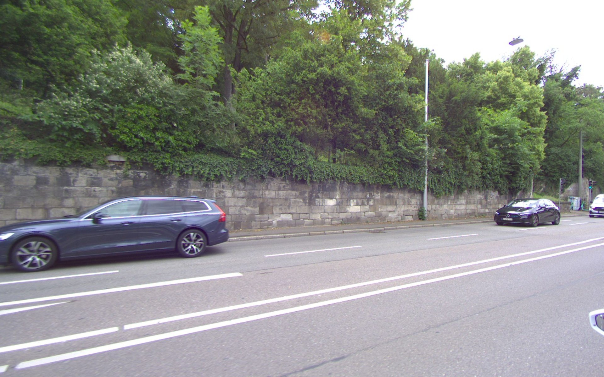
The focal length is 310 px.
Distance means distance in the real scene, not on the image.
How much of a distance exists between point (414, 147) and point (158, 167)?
12.7 m

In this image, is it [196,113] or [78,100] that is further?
[196,113]

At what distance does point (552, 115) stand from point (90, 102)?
45992mm

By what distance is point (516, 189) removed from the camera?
77.9 feet

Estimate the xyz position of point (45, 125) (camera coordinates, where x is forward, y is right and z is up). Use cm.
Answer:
(904, -757, 184)

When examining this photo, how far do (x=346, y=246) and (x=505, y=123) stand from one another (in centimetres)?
1956

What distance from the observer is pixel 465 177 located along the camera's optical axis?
62.8 feet

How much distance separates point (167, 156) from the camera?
34.3ft

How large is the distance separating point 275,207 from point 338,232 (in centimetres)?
284

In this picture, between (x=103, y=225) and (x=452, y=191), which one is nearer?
(x=103, y=225)

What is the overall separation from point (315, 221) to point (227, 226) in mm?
6375

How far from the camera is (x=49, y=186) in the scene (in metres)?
8.96

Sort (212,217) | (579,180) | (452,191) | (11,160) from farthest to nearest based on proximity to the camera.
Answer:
(579,180) > (452,191) > (11,160) > (212,217)

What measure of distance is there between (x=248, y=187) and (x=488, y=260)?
27.5 ft

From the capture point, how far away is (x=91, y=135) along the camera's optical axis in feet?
32.0

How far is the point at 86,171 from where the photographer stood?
9453 mm

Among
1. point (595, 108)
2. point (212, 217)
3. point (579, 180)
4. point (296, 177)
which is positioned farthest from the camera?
point (595, 108)

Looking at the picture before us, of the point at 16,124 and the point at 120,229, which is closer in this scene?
the point at 120,229

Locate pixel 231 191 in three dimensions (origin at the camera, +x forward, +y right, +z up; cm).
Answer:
(1177, -277, -4)

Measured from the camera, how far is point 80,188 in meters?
9.34

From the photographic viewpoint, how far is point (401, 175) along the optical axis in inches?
650

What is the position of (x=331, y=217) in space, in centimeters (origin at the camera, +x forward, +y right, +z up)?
(1428, 127, -119)

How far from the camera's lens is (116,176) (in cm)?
983
